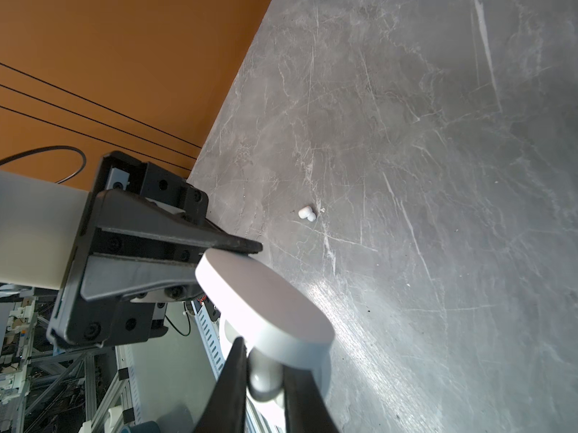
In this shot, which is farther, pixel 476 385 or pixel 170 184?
pixel 476 385

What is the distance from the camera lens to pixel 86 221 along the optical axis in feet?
0.390

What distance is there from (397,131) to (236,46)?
1.573 feet

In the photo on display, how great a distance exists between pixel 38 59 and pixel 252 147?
1.398ft

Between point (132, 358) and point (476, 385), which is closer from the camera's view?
point (476, 385)

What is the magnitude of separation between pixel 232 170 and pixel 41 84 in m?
0.401

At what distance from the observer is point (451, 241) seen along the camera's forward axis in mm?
259

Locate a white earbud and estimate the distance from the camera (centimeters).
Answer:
[265,376], 7.5 centimeters

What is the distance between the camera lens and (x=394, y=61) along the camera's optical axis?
32.4 cm

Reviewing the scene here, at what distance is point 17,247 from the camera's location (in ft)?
0.330

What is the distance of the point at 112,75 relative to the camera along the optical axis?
0.478 meters

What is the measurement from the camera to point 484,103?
0.260 meters

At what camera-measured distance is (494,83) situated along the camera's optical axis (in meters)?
0.258

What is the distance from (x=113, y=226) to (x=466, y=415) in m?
0.312

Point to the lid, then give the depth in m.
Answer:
(265,300), 0.079 m

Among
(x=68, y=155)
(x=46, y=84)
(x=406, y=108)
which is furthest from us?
(x=68, y=155)

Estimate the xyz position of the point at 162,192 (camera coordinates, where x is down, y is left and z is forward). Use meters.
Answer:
(-0.015, 0.084, 0.154)

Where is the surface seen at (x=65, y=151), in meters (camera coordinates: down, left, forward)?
(-0.138, 0.512, 0.506)

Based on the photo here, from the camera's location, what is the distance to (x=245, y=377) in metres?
0.076
